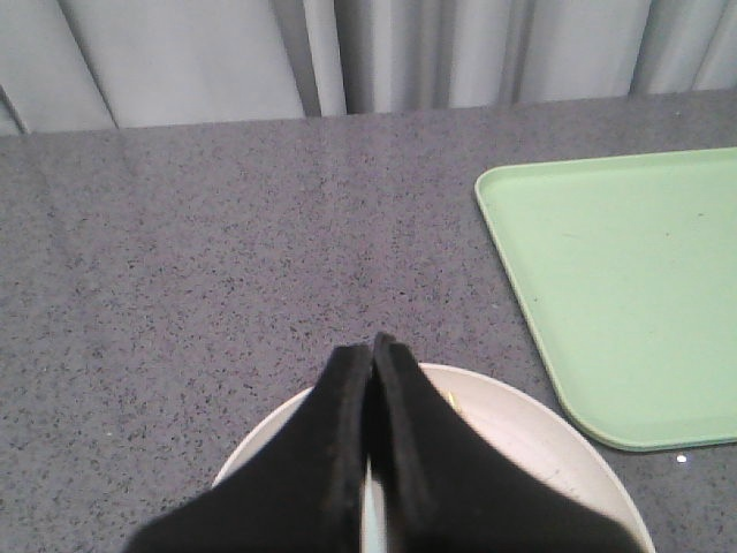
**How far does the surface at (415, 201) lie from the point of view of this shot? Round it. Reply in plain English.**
The camera is 19in from the surface at (415, 201).

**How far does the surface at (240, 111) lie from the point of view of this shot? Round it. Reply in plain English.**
The camera is 23in from the surface at (240, 111).

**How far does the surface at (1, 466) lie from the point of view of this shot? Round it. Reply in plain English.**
The camera is 12in from the surface at (1, 466).

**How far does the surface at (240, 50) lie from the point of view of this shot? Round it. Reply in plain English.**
The camera is 22in from the surface at (240, 50).

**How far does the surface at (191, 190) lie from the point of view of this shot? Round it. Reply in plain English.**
The camera is 20in from the surface at (191, 190).

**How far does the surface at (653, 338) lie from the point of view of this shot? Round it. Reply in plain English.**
The camera is 14in from the surface at (653, 338).

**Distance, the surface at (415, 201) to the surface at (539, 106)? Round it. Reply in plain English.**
Around 9in.

